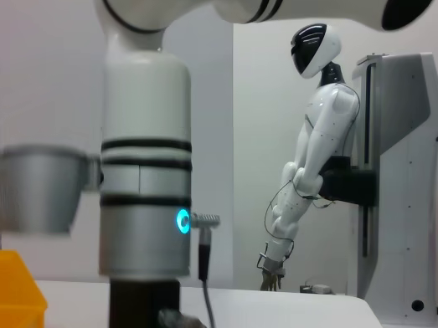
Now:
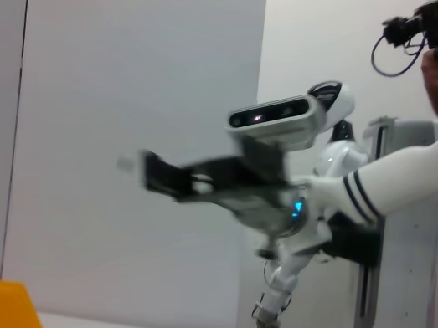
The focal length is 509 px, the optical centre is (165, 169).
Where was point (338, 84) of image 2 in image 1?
[323, 25]
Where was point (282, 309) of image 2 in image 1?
[286, 256]
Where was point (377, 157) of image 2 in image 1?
[367, 97]
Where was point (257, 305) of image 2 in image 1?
[261, 255]
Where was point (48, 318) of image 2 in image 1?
[52, 285]
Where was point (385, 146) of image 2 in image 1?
[374, 85]
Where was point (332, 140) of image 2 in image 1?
[321, 84]
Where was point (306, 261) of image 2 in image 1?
[304, 208]
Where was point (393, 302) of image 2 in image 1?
[394, 238]
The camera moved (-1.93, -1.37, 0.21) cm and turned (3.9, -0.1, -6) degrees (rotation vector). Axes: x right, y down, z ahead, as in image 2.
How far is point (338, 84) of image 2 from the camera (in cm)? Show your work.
In image 1: (323, 25)
Lens distortion: small
With the camera's turn undone = (323, 25) rotated by (-3.9, 0.1, 6) degrees = (334, 79)
Parallax in y = 79 − 84 = -5 px, too small to triangulate
Estimated depth ≈ 204.5 cm
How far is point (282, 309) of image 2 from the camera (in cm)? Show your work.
In image 1: (286, 256)
Lens distortion: small
With the camera's turn undone = (286, 256) rotated by (-3.9, 0.1, 6) degrees = (277, 305)
Parallax in x = 277 − 282 = -5 px, too small to triangulate
Estimated depth ≈ 197.7 cm
